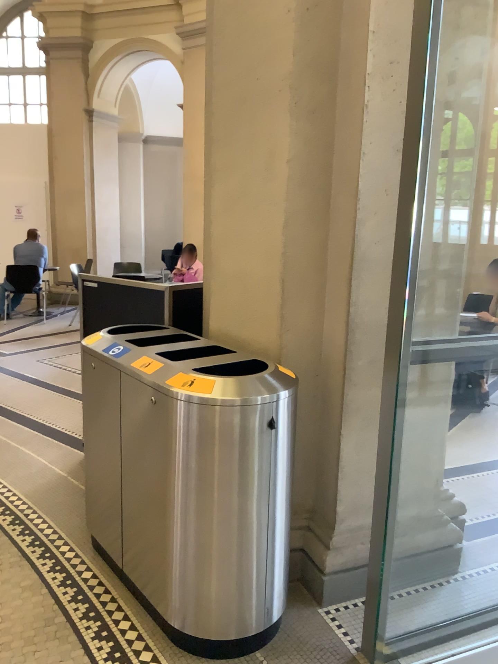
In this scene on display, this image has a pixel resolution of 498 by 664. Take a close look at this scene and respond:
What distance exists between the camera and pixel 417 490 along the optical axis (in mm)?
2477

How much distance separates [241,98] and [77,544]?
7.08 ft

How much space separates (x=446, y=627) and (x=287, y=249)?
1615 millimetres

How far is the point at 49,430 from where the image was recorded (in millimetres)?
3959

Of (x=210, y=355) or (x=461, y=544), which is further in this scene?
(x=461, y=544)

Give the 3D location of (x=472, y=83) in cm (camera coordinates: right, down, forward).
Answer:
(86, -96, 215)

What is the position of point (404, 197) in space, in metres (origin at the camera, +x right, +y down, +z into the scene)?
(0.46, -0.40, 1.66)

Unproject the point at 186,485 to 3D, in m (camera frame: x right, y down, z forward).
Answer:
(-0.21, 0.52, 1.85)

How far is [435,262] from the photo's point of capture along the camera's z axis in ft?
7.52

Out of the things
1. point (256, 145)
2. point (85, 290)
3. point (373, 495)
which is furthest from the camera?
point (85, 290)

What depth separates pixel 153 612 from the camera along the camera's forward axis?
7.17 ft

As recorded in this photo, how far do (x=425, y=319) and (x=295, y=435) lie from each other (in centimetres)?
75

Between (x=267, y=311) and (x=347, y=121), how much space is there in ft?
2.65

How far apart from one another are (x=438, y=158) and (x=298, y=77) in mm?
631

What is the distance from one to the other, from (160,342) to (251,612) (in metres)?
1.11

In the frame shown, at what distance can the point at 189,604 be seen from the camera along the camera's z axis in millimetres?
1938

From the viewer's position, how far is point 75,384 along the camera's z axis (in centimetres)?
495

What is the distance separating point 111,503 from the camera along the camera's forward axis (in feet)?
8.11

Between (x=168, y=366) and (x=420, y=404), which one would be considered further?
(x=420, y=404)

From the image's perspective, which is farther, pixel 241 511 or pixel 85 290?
pixel 85 290

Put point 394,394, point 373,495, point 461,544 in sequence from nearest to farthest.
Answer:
1. point 394,394
2. point 373,495
3. point 461,544

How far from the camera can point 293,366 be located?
7.70 ft

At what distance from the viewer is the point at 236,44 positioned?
91.7 inches
